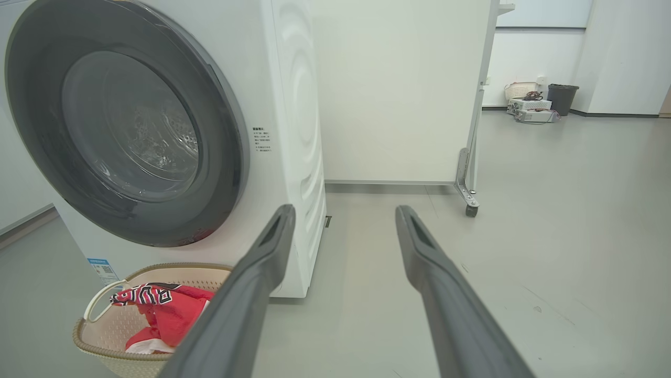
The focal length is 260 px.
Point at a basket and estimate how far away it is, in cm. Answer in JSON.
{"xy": [518, 90], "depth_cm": 240.9}
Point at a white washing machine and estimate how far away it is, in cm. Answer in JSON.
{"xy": [159, 101], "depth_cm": 45.1}
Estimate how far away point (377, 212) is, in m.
0.996
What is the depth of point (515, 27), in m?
2.266
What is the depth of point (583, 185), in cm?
110.9
